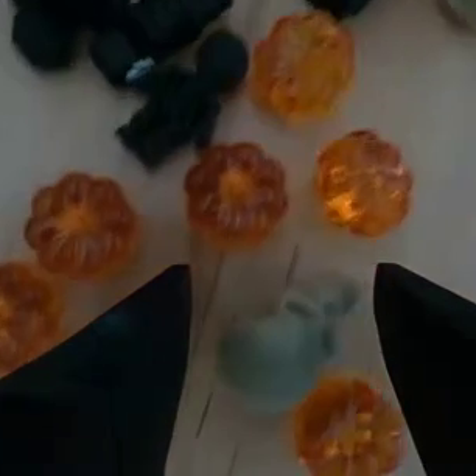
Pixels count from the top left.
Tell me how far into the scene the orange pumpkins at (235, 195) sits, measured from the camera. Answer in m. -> Around 0.112 m.
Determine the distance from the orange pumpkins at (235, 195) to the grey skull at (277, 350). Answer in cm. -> That's roughly 3.4 cm.
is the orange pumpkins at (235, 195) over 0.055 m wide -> no
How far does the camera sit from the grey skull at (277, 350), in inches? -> Roughly 4.2 in from the viewpoint.
